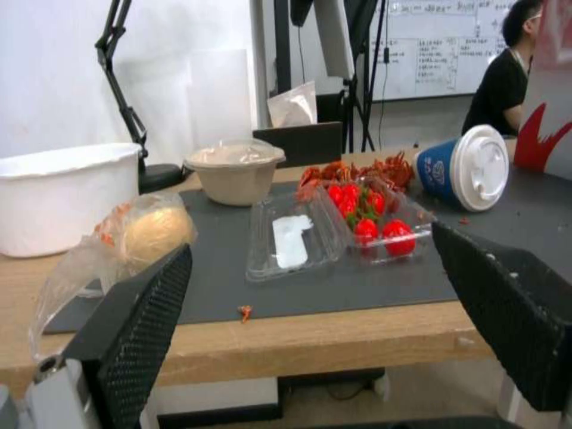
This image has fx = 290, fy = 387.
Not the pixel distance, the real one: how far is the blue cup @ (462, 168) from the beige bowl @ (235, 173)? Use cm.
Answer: Close to 32.8 centimetres.
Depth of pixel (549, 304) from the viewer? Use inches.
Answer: Around 2.8 inches.
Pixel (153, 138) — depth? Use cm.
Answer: 84.3 centimetres, roughly.
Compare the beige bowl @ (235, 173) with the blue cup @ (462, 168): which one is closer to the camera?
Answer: The closer one is the blue cup.
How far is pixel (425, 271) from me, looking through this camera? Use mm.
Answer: Roughly 292 millimetres.
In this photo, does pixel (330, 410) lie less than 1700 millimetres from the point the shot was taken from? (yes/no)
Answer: yes
